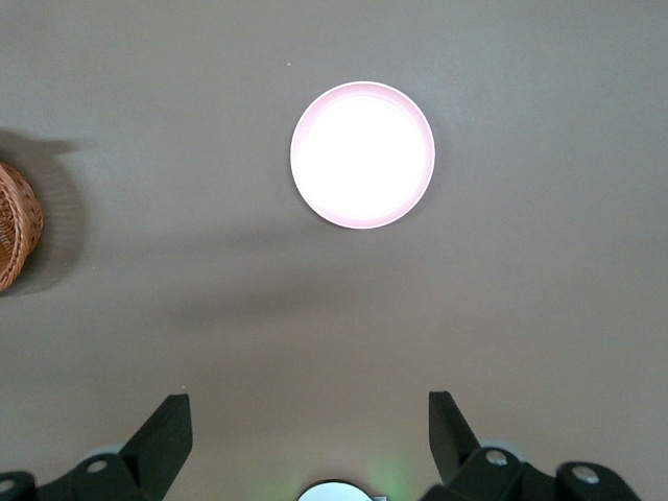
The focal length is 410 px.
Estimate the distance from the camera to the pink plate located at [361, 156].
Approximately 0.560 m
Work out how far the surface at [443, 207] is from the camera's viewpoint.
Approximately 0.581 m
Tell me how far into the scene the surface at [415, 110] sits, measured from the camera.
Approximately 0.532 m
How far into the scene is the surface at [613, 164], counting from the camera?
Approximately 0.561 m
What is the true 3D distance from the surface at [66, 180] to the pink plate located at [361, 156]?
Approximately 0.435 m
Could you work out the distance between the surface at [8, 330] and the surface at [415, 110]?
Approximately 0.717 m
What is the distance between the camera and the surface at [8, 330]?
Approximately 0.646 m
